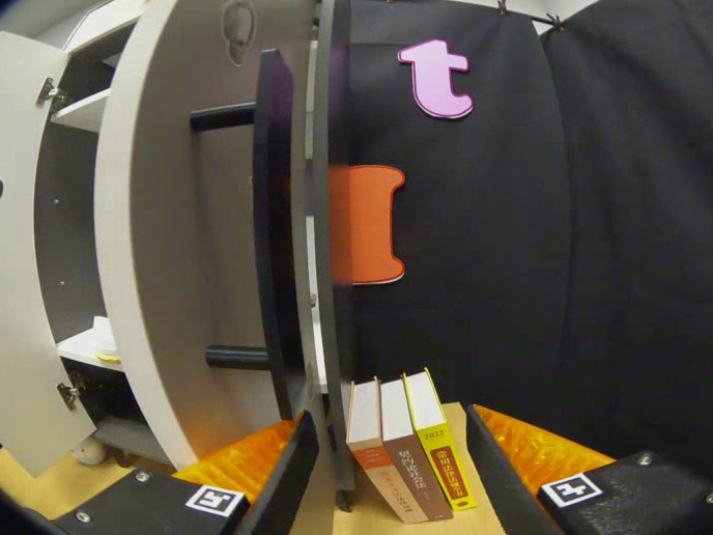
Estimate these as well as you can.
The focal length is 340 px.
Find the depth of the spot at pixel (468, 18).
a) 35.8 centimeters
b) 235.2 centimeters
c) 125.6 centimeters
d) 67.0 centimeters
d) 67.0 centimeters
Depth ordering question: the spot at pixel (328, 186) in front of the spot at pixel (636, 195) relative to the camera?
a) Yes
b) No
a) Yes
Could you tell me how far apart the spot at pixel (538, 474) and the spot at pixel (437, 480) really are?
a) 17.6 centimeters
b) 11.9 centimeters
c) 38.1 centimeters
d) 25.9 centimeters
c) 38.1 centimeters
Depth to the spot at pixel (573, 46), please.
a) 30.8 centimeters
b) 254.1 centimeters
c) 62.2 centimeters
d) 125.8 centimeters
c) 62.2 centimeters
